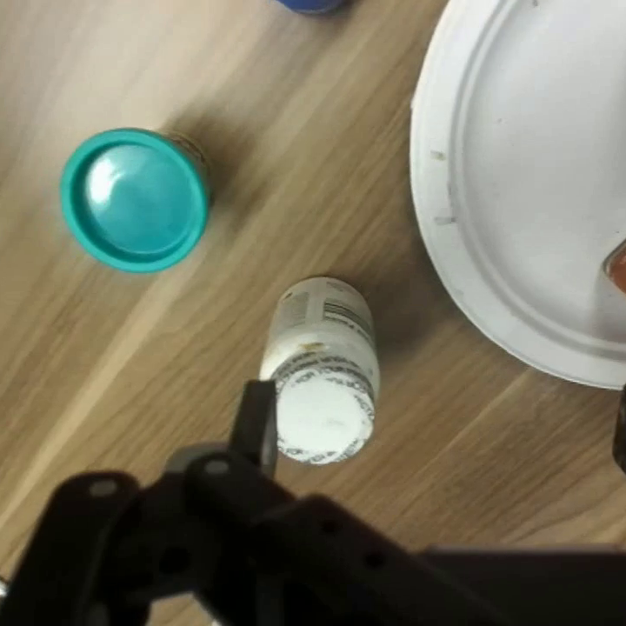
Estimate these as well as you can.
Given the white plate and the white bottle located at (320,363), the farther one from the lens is the white plate.
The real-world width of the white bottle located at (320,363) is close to four centimetres.
